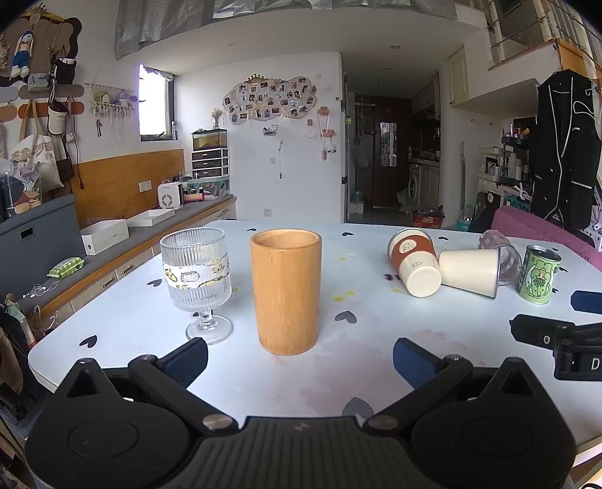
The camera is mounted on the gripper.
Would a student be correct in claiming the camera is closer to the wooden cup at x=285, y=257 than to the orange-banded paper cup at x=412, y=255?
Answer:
Yes.
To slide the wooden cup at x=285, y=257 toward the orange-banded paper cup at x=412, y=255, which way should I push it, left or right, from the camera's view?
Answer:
Right.
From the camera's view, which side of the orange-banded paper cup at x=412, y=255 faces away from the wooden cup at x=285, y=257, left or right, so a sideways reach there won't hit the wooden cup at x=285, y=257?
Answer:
Right.
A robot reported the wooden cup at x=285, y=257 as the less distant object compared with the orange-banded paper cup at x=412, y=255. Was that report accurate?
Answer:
Yes.
